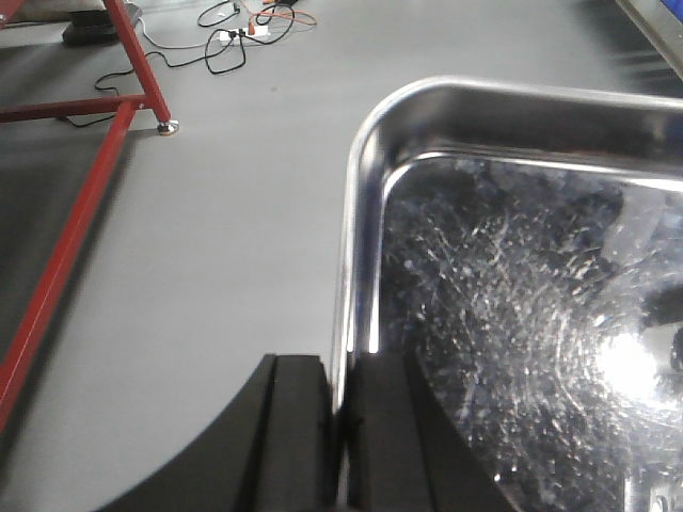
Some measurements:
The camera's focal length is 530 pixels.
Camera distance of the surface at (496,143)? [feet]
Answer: 0.6
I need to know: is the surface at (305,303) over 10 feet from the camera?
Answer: No
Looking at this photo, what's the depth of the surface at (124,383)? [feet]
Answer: 4.3
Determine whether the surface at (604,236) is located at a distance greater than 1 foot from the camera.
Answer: No
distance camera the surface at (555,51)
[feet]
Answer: 7.1
